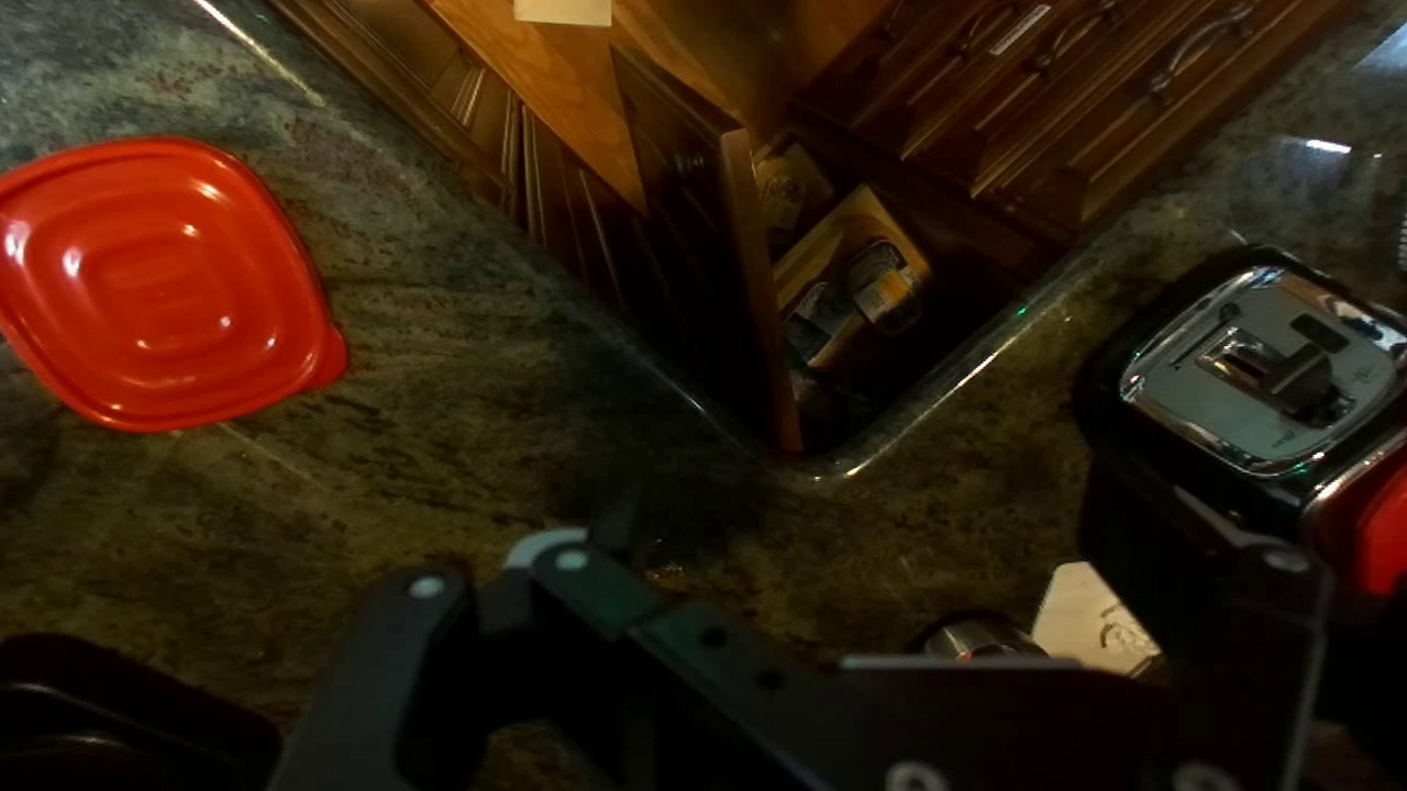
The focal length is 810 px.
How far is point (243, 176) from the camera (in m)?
0.424
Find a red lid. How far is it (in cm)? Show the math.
Position in the image: (165, 285)
Endpoints: (104, 143), (205, 425)
Size in the image = sqrt((205 - 104)^2 + (425 - 143)^2) = 300 px
Real size: about 16.0 cm
Depth = focal length * real size / size in the image = 810 * 16.0 / 300 = 43.2 cm
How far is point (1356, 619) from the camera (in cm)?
11.1
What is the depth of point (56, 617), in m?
0.530
